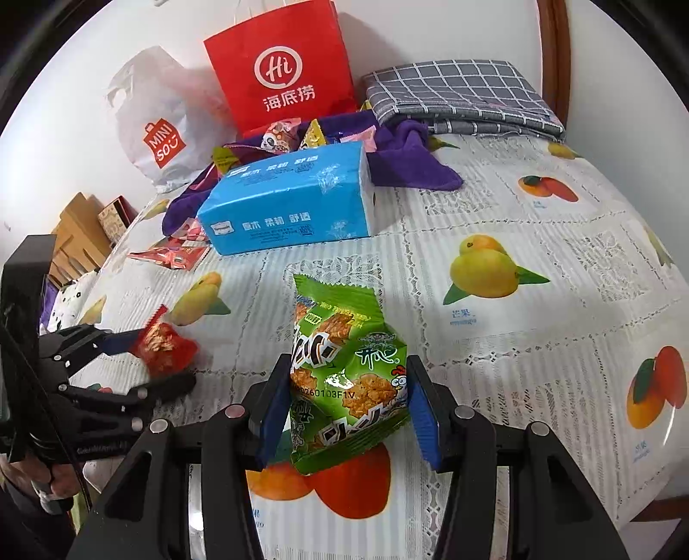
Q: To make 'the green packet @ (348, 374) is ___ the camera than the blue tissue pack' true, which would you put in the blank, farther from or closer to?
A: closer to
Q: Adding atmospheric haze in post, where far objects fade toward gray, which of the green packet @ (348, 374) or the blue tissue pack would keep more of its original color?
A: the green packet
